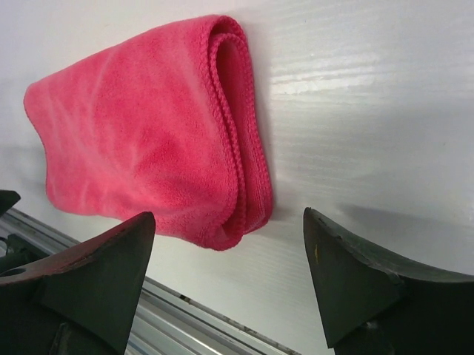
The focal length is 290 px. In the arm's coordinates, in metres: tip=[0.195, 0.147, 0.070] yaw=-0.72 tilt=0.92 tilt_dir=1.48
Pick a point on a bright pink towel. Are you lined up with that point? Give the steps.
Bright pink towel: at (145, 126)
Where the gripper would land if lowered straight down: (271, 201)
Error right in the image ≈ -0.094 m
Error up in the image ≈ 0.047 m
Image right, in the arm's axes = (cos(yaw), sin(yaw)) = (cos(-0.72), sin(-0.72)) = (0.752, -0.659)
Image up, in the arm's axes = (-sin(yaw), cos(yaw)) = (0.659, 0.752)
Move = error right · image right + error up · image up = -0.094 · (0.752, -0.659) + 0.047 · (0.659, 0.752) = (-0.040, 0.097) m
Target = tip + move = (0.195, 0.147) + (-0.040, 0.097) = (0.155, 0.244) m
Length of the move = √((-0.040)² + 0.097²) = 0.105 m
Lined up (within 0.02 m)? 0.105 ≥ 0.02, so no
